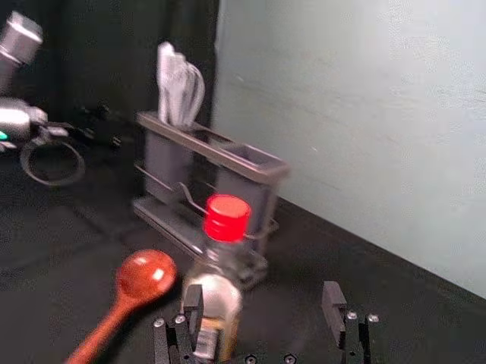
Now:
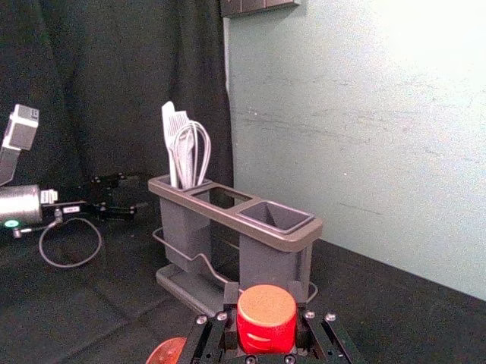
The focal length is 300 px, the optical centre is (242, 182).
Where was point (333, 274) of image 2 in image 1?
[290, 225]
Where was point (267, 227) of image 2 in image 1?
[245, 161]
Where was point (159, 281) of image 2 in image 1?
[135, 211]
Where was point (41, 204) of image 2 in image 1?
[31, 120]
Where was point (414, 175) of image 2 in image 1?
[373, 158]
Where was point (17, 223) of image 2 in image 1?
[5, 136]
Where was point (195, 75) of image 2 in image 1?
[188, 29]
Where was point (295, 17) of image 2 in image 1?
out of view
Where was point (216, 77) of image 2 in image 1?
[208, 35]
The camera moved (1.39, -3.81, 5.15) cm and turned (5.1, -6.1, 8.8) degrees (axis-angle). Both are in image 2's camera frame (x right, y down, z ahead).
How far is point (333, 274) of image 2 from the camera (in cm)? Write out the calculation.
In image 1: (290, 225)
Lens distortion: small
With the camera's turn undone = (290, 225) rotated by (-5.1, 6.1, -8.8) degrees = (333, 243)
Disparity in y = 243 − 274 = -31 px
Pixels from centre = 243 − 182 = 61 px
Depth = (focal length × move down − pixels from centre × move ahead) / disparity = (300 × (-3.81) − 61 × 5.15) / (-31) = (-1143 − 314.15) / (-31) = -1457.15 / (-31) = 47.0 cm
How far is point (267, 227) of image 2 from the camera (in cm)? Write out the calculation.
In image 1: (245, 161)
Lens distortion: small
With the camera's turn undone = (245, 161) rotated by (-5.1, 6.1, -8.8) degrees = (276, 185)
Disparity in y = 185 − 227 = -42 px
Pixels from centre = 185 − 182 = 3 px
Depth = (focal length × move down − pixels from centre × move ahead) / disparity = (300 × (-3.81) − 3 × 5.15) / (-42) = (-1143 − 15.45) / (-42) = -1158.45 / (-42) = 27.6 cm
